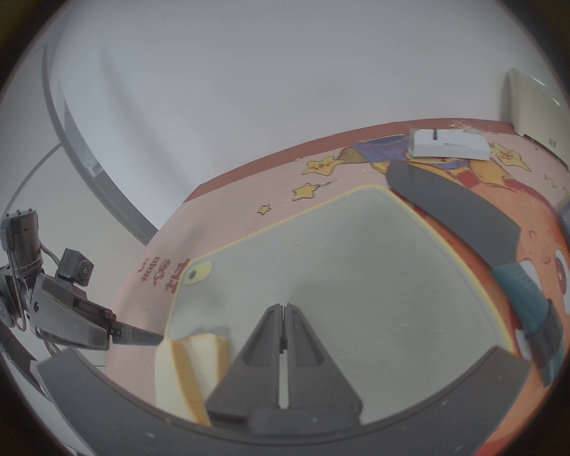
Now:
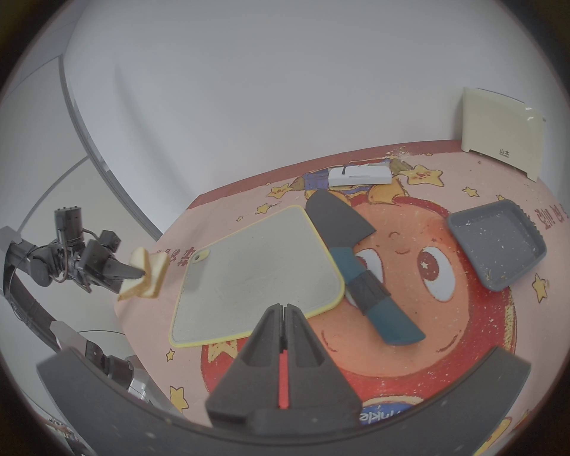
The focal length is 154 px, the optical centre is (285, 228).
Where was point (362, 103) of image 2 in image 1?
out of view
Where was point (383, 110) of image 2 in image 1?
out of view
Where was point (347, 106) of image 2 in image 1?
out of view
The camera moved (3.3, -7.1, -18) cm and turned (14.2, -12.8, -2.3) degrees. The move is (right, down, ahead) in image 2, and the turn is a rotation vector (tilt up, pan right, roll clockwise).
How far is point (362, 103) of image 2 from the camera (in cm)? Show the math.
Same point in image 1: out of view, so can't triangulate
Depth by eye ≈ 29.9 cm
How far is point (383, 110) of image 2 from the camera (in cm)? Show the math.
Same point in image 1: out of view, so can't triangulate
Depth by eye ≈ 28.7 cm
